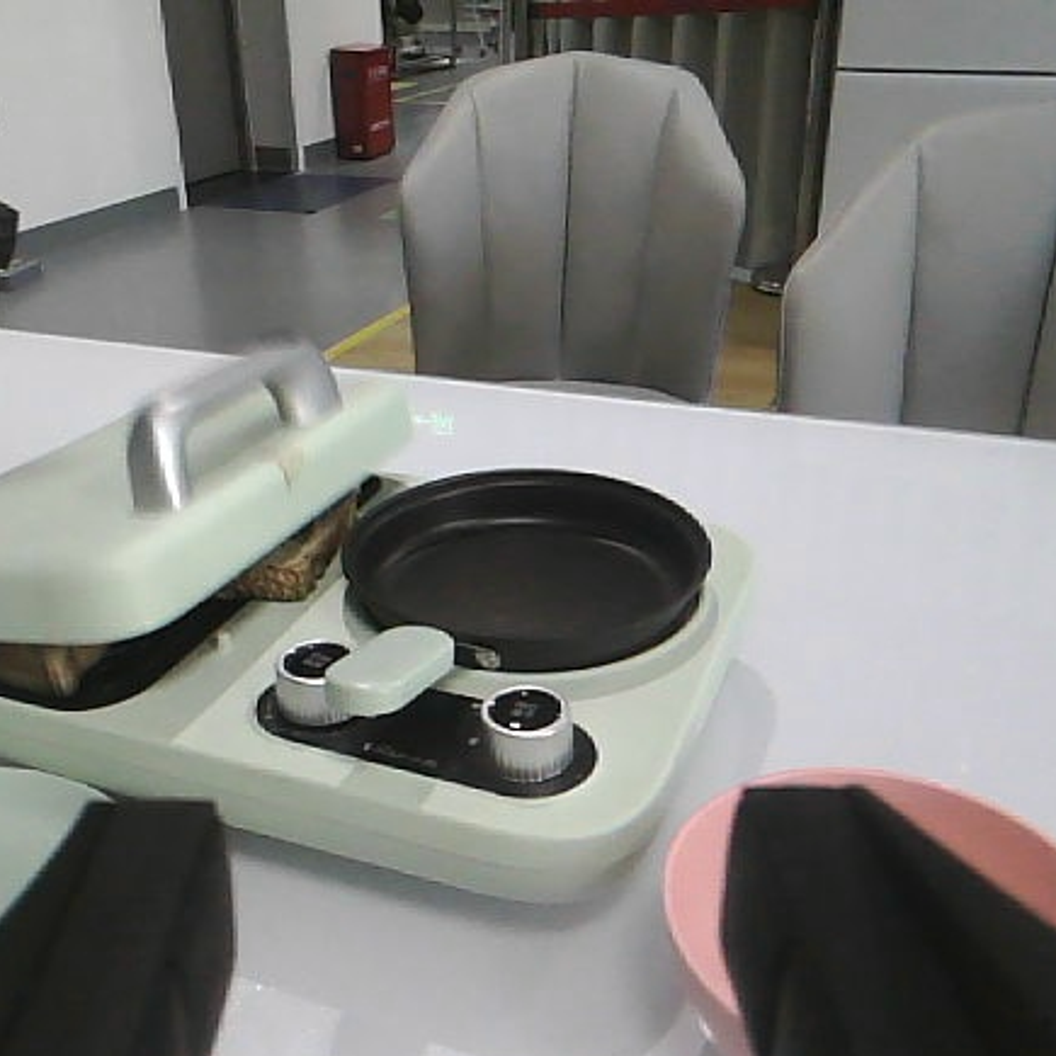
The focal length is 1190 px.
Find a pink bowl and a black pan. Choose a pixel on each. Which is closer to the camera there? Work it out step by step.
Pink bowl: pixel (1008, 850), depth ~ 39.2 cm
Black pan: pixel (544, 569), depth ~ 56.1 cm
Comparison: 39.2 < 56.1
Answer: pink bowl
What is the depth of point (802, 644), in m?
0.60
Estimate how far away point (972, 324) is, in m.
1.23
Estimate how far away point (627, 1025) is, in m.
0.40
